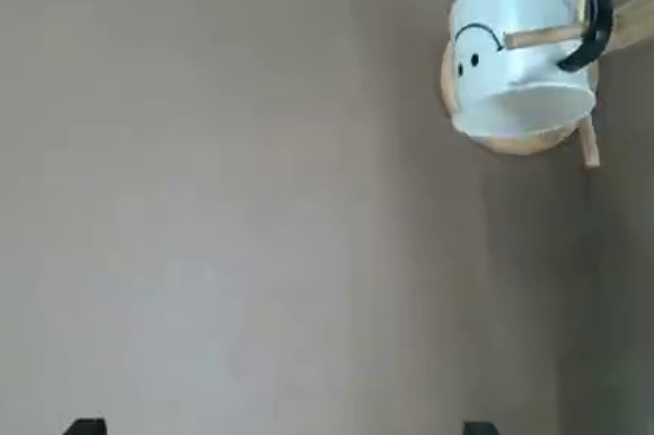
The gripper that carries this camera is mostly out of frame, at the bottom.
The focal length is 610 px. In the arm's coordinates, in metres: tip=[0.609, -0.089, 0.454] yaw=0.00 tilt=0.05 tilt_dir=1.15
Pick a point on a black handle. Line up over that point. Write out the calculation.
Black handle: pixel (595, 38)
Where the gripper would land: (311, 247)
Error right in the picture ≈ 0.173 m
Error up in the picture ≈ 0.150 m
Picture right, in the arm's axes = (cos(yaw), sin(yaw)) = (cos(0.00), sin(0.00)) = (1.000, 0.000)
Picture up, in the arm's axes = (-sin(yaw), cos(yaw)) = (0.000, 1.000)
Move = error right × picture right + error up × picture up = 0.173 × (1.000, 0.000) + 0.150 × (0.000, 1.000) = (0.173, 0.150) m
Goal = tip + move = (0.609, -0.089) + (0.173, 0.150) = (0.782, 0.061) m
Distance to move = √(0.173² + 0.150²) = 0.229 m
Already lined up (within 0.02 m)? 0.229 ≥ 0.02, so no
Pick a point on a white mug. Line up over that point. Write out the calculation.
White mug: pixel (513, 92)
Where the gripper would land: (311, 247)
Error right in the picture ≈ 0.132 m
Error up in the picture ≈ 0.121 m
Picture right, in the arm's axes = (cos(yaw), sin(yaw)) = (cos(0.00), sin(0.00)) = (1.000, 0.000)
Picture up, in the arm's axes = (-sin(yaw), cos(yaw)) = (0.000, 1.000)
Move = error right × picture right + error up × picture up = 0.132 × (1.000, 0.000) + 0.121 × (0.000, 1.000) = (0.132, 0.121) m
Goal = tip + move = (0.609, -0.089) + (0.132, 0.121) = (0.741, 0.032) m
Distance to move = √(0.132² + 0.121²) = 0.179 m
Already lined up (within 0.02 m)? 0.179 ≥ 0.02, so no
